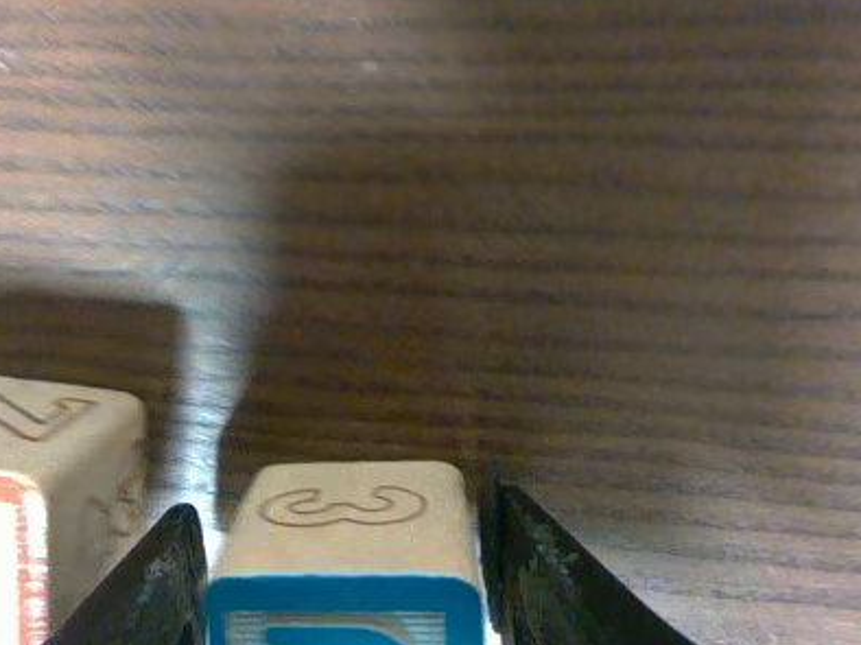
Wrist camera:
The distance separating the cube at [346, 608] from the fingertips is 0.8 inches.
